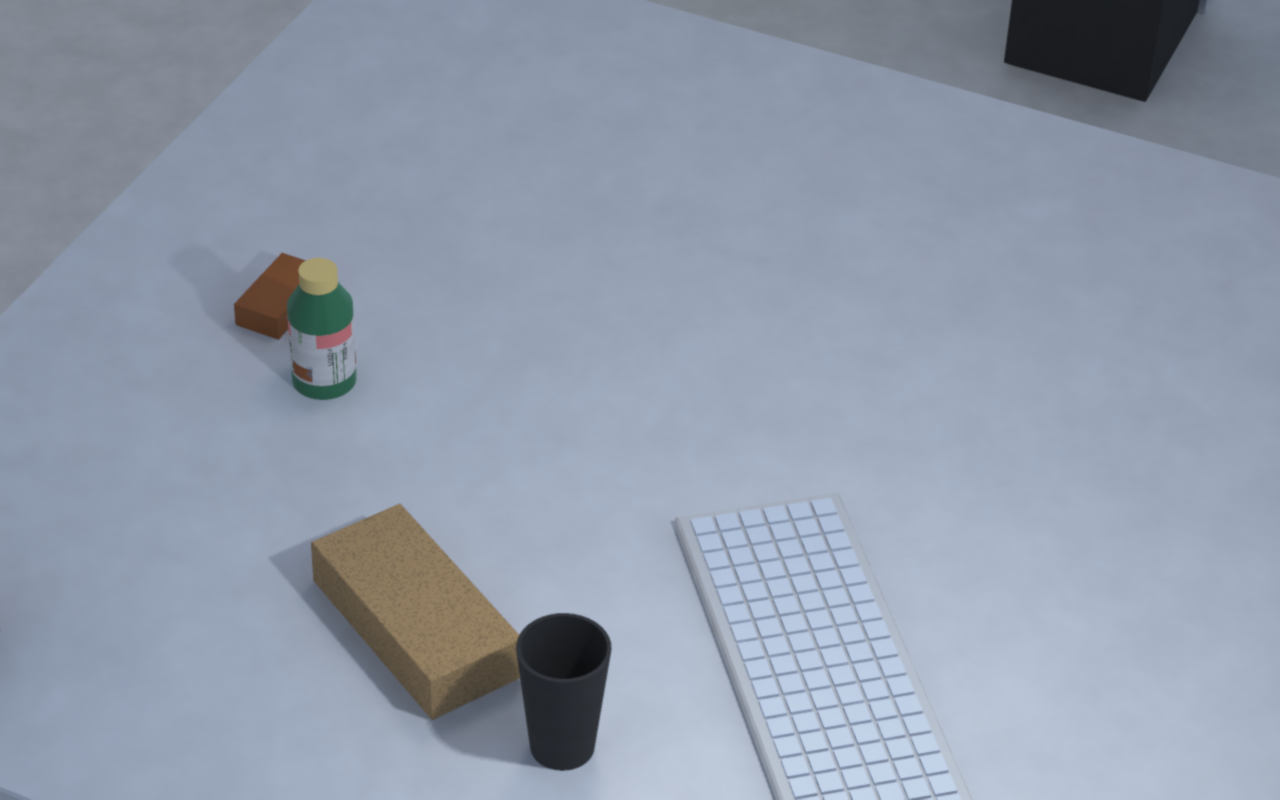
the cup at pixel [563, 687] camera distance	6.5 feet.
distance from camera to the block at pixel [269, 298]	7.8 feet.
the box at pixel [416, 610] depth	6.9 feet.
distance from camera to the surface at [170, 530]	7.3 feet.
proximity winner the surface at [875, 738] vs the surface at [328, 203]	The surface at [875, 738].
